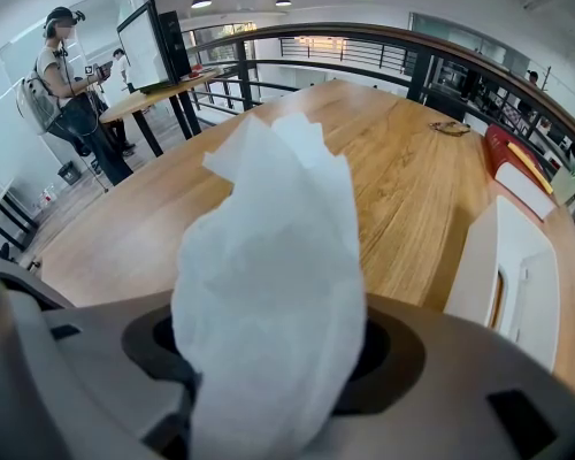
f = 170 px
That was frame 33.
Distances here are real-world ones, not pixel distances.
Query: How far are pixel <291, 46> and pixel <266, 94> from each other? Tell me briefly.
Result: The distance of pixel <291, 46> from pixel <266, 94> is about 3.66 m.
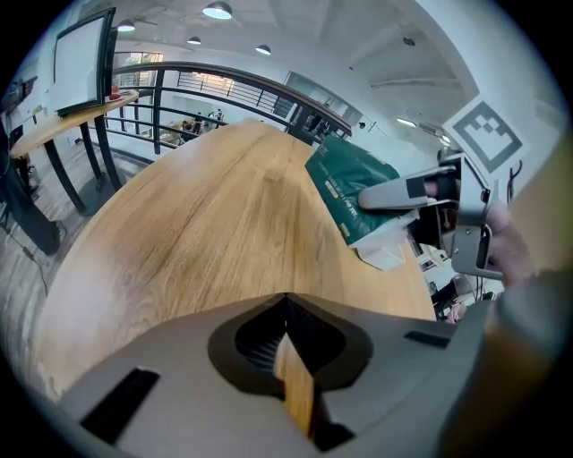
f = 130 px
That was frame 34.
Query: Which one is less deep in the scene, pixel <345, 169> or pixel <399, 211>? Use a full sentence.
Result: Pixel <345, 169> and pixel <399, 211> differ in depth, and the closer of them is pixel <399, 211>.
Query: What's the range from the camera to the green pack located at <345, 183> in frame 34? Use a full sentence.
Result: From the look of it, the green pack located at <345, 183> in frame 34 is 0.16 m from the camera.
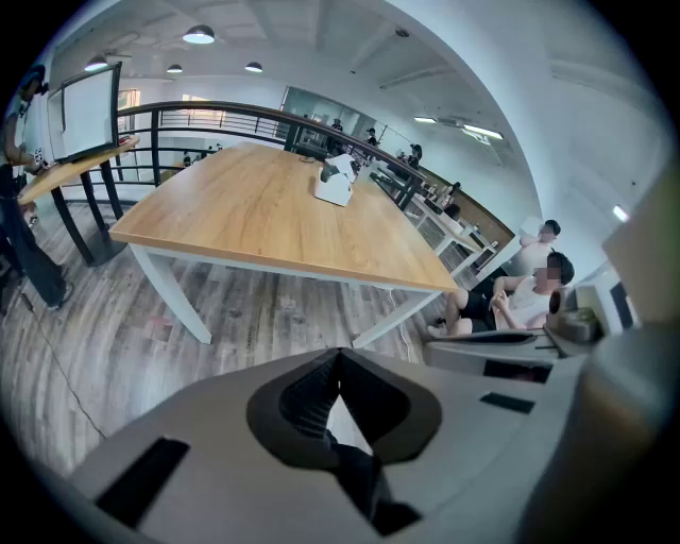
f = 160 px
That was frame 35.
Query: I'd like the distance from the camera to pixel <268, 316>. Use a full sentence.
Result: From the viewpoint of this photo, pixel <268, 316> is 0.93 m away.
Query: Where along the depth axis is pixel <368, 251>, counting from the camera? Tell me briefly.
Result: Pixel <368, 251> lies at roughly 0.42 m from the camera.
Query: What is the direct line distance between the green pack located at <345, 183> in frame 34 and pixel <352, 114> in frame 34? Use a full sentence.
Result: The real-world distance between the green pack located at <345, 183> in frame 34 and pixel <352, 114> in frame 34 is approximately 6.68 m.
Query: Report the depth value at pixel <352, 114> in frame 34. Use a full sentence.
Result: The distance from the camera to pixel <352, 114> in frame 34 is 4.23 m.
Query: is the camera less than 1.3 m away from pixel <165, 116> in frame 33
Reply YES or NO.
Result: NO.
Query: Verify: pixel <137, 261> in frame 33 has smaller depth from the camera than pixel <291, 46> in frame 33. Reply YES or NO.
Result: YES.
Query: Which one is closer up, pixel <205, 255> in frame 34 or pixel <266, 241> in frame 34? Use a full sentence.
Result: Checking pixel <205, 255> in frame 34 against pixel <266, 241> in frame 34, the one with less depth is pixel <205, 255> in frame 34.
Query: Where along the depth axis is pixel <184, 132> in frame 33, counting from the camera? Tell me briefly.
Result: The camera depth at pixel <184, 132> in frame 33 is 1.39 m.
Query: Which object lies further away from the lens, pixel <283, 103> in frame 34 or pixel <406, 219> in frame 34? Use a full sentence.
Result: Of the two, pixel <283, 103> in frame 34 and pixel <406, 219> in frame 34, the farther is pixel <283, 103> in frame 34.
